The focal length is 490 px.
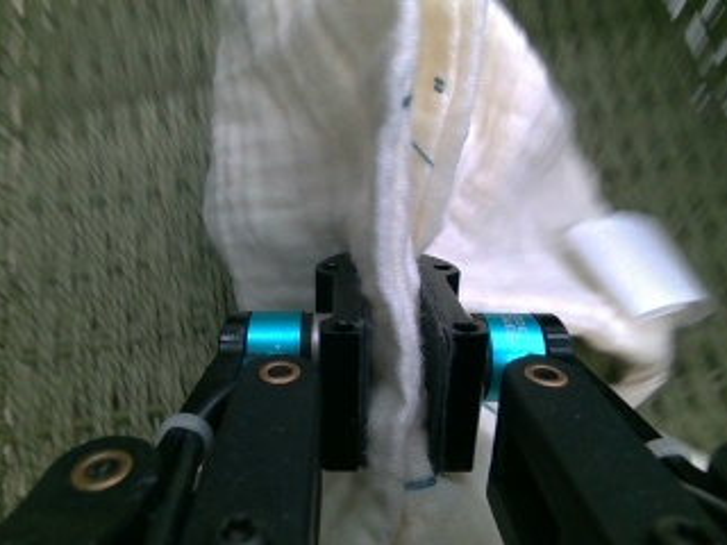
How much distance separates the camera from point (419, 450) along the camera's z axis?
0.089 metres

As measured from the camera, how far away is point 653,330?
137 mm

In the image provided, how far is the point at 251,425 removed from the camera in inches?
2.36

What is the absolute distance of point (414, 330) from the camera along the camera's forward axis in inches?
3.53

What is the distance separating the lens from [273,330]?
0.082 meters

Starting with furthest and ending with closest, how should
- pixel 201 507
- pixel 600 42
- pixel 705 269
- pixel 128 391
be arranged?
pixel 600 42 > pixel 705 269 > pixel 128 391 > pixel 201 507

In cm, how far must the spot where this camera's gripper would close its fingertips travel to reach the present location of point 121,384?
8.3

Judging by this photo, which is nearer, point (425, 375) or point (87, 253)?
point (425, 375)

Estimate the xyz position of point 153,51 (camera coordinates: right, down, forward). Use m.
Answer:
(-0.079, -0.083, 0.180)

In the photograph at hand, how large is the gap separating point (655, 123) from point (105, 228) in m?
0.191

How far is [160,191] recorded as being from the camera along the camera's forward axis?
0.529 feet

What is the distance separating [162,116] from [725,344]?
0.196 meters

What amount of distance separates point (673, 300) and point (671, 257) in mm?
22

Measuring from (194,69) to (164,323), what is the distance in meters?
0.096

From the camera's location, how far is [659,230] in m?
0.164

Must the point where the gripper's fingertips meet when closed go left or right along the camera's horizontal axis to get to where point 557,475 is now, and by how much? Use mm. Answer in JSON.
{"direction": "right", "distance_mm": 19}

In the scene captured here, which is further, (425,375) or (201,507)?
(425,375)

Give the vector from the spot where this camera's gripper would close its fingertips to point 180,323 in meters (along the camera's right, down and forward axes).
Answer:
(-0.059, 0.008, 0.033)

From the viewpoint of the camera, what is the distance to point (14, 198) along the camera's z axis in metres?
0.156

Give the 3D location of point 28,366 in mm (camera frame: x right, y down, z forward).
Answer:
(-100, 28, 141)

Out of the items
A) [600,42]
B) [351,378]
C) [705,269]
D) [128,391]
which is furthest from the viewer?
[600,42]

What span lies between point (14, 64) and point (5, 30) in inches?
0.53

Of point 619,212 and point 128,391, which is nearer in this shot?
point 128,391

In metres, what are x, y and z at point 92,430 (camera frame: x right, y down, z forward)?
(-0.078, 0.045, 0.136)

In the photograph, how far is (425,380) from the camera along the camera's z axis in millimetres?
90

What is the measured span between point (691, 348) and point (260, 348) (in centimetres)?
13.5

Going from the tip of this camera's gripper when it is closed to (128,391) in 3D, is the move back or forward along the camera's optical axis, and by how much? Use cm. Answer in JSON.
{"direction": "forward", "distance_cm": 2.6}
